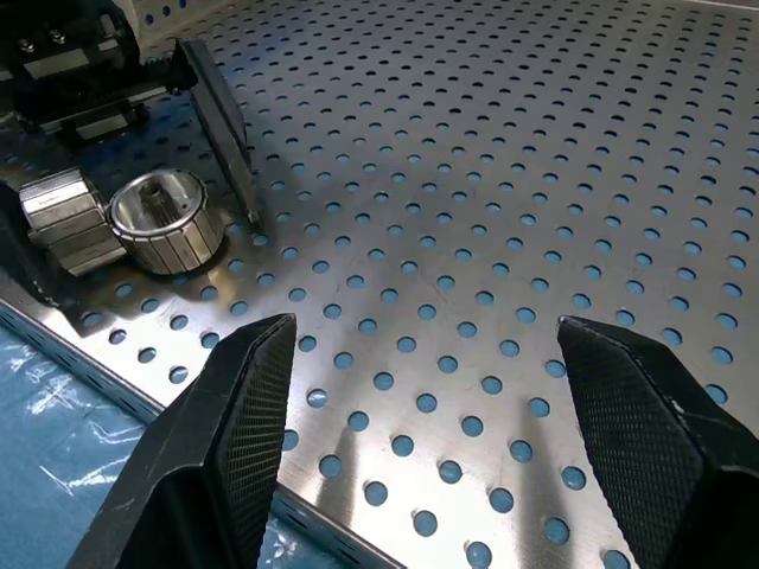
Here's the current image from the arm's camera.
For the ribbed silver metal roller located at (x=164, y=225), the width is 3 cm.
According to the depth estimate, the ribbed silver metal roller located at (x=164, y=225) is 17 cm from the camera.
